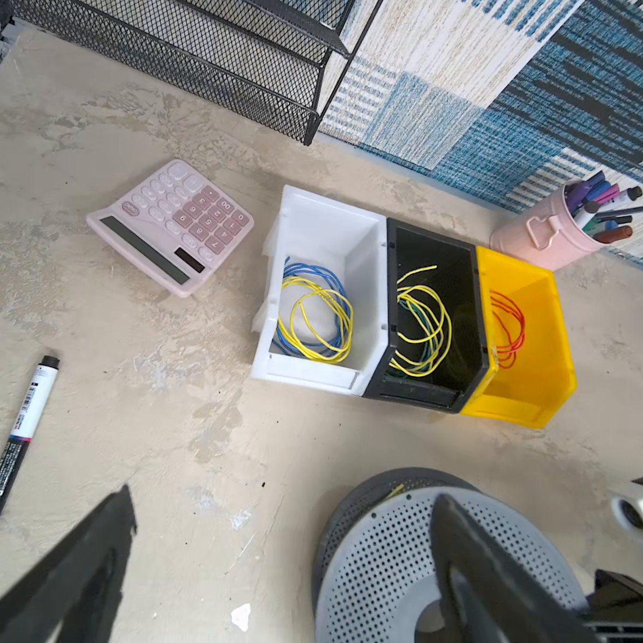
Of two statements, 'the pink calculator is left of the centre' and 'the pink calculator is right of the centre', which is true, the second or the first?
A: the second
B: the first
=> B: the first
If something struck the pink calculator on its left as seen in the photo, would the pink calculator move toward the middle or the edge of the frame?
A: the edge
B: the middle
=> B: the middle
